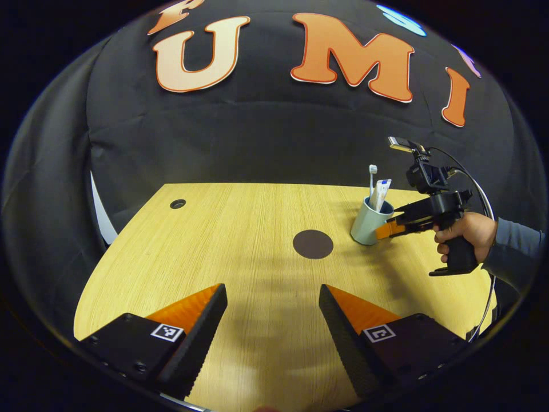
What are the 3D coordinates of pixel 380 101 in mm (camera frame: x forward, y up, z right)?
(394, 364, 325)

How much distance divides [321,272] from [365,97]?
551 mm

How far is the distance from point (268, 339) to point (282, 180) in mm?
546

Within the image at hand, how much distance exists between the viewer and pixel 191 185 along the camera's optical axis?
649 mm

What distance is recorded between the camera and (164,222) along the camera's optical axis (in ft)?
1.555

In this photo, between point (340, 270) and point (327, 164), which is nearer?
point (340, 270)

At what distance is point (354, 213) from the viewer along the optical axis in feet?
1.665

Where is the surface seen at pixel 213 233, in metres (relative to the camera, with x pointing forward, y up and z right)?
(0.442, -0.079, -0.158)

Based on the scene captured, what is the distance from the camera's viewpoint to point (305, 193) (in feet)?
1.954

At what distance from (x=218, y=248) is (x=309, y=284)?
22.1cm

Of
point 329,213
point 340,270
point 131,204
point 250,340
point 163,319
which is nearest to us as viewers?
point 163,319

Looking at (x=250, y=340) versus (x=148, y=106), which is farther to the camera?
(x=148, y=106)

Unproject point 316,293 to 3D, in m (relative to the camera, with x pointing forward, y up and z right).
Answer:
(0.296, -0.186, 0.079)

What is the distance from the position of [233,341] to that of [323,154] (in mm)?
607

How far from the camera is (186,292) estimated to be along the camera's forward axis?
292 mm

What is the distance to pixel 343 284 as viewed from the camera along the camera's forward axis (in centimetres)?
30.9

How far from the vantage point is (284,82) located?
38.8 centimetres

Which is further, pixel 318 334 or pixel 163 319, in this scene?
pixel 318 334

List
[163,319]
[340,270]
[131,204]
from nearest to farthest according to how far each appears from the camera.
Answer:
[163,319], [340,270], [131,204]

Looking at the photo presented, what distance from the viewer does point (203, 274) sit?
0.334 metres

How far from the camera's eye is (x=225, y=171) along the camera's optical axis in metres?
0.611

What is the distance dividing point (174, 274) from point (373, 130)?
0.713m

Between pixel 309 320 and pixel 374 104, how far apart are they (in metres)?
0.646
